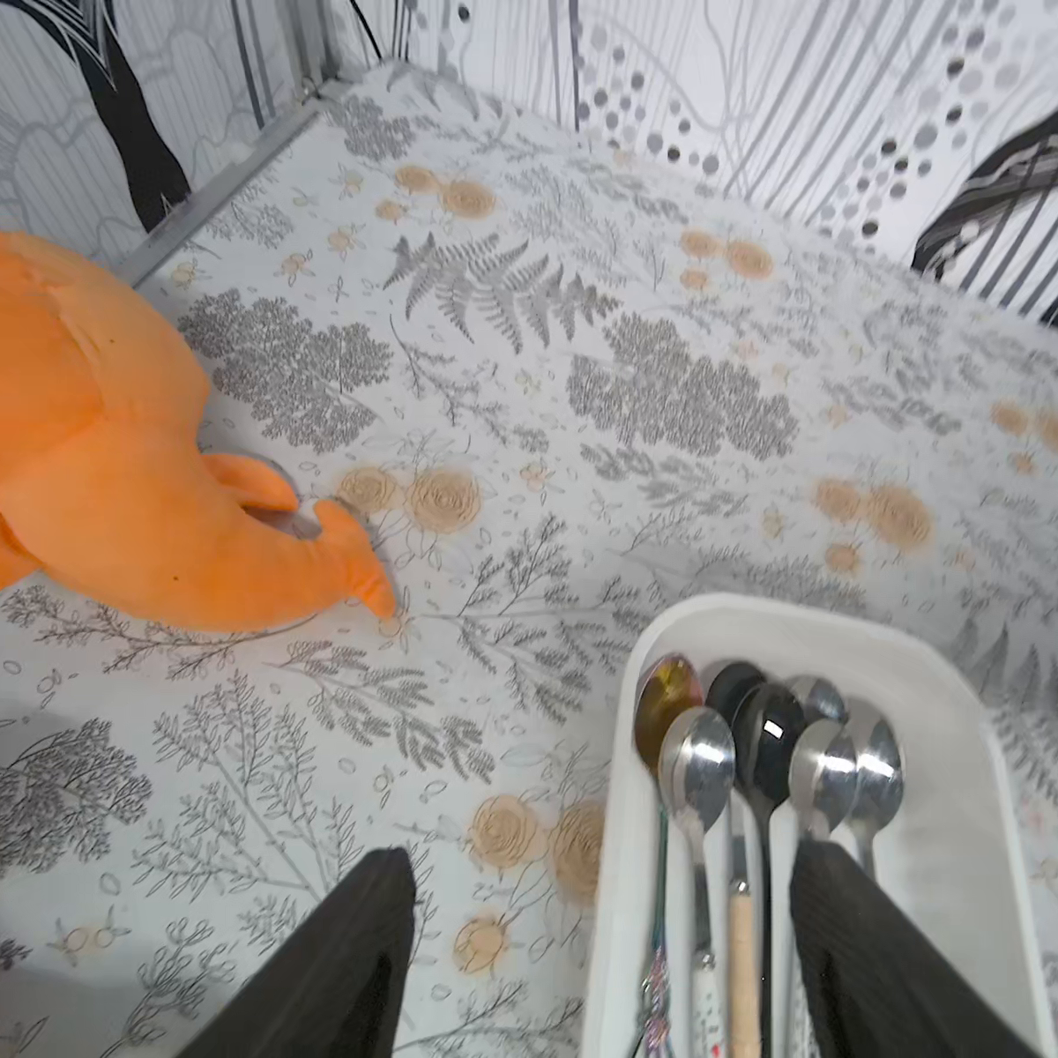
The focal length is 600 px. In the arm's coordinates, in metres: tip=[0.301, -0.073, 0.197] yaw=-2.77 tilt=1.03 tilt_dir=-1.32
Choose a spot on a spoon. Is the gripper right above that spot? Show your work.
Spoon: at (698, 755)
Going straight down, the gripper lands at: (508, 903)
Offset right in the image ≈ 0.080 m
Offset up in the image ≈ 0.054 m
Image right, in the arm's axes = (cos(yaw), sin(yaw)) = (cos(-2.77), sin(-2.77)) = (-0.932, -0.363)
Image up, in the arm's axes = (-sin(yaw), cos(yaw)) = (0.363, -0.932)
Move = offset right × image right + offset up × image up = 0.080 × (-0.932, -0.363) + 0.054 × (0.363, -0.932) = (-0.055, -0.079) m
New position = tip + move = (0.301, -0.073) + (-0.055, -0.079) = (0.246, -0.152) m
Length of the move = √((-0.055)² + (-0.079)²) = 0.096 m
Lined up (within 0.02 m)? 0.096 ≥ 0.02, so no
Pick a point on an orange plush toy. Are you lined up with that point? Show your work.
Orange plush toy: at (11, 372)
Going straight down, the gripper lands at: (508, 903)
Offset right in the image ≈ -0.205 m
Offset up in the image ≈ 0.158 m
Image right, in the arm's axes = (cos(yaw), sin(yaw)) = (cos(-2.77), sin(-2.77)) = (-0.932, -0.363)
Image up, in the arm's axes = (-sin(yaw), cos(yaw)) = (0.363, -0.932)
Move = offset right × image right + offset up × image up = -0.205 × (-0.932, -0.363) + 0.158 × (0.363, -0.932) = (0.248, -0.073) m
New position = tip + move = (0.301, -0.073) + (0.248, -0.073) = (0.549, -0.146) m
Length of the move = √(0.248² + (-0.073)²) = 0.259 m
Lined up (within 0.02 m)? 0.259 ≥ 0.02, so no
